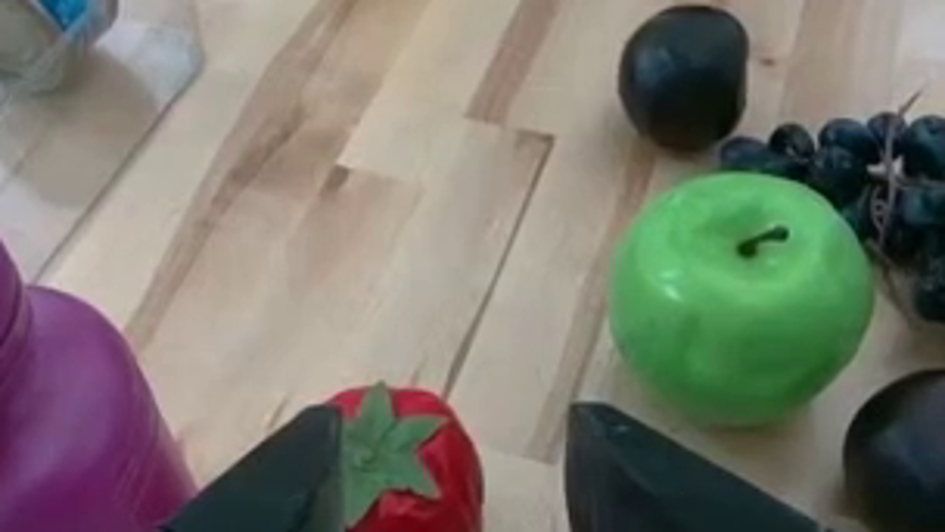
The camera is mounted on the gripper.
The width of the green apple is 7.8 cm.
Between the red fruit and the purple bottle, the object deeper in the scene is the red fruit.
